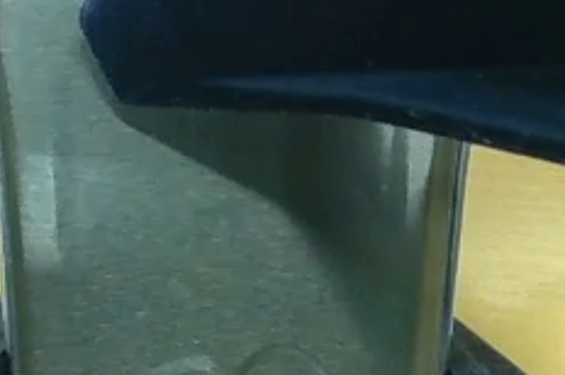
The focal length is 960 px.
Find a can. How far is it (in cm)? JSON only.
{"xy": [225, 281], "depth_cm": 11.0}
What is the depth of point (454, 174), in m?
0.110
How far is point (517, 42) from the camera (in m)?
0.074
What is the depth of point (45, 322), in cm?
10.8
